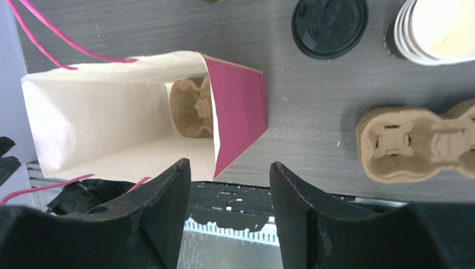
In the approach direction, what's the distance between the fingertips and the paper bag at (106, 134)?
14.5 centimetres
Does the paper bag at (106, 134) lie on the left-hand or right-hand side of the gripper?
Left
